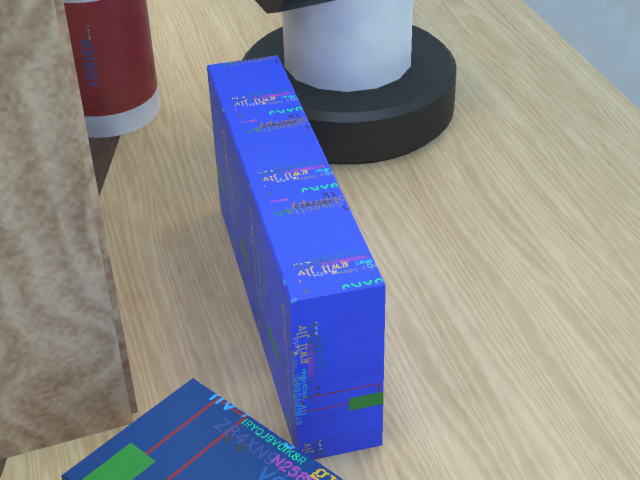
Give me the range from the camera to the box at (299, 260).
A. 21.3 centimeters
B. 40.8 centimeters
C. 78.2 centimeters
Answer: B
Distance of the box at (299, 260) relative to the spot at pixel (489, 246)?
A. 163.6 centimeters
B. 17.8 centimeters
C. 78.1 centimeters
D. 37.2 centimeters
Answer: B
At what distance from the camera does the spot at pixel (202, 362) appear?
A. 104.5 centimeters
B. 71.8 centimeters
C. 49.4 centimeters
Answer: C
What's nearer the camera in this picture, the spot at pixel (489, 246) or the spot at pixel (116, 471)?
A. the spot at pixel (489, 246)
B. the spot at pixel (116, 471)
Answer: B
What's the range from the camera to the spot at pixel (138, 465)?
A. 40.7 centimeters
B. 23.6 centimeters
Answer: A
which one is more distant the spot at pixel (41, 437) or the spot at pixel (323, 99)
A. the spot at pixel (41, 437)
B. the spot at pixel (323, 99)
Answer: B
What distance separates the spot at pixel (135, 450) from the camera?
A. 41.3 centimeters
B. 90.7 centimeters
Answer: A
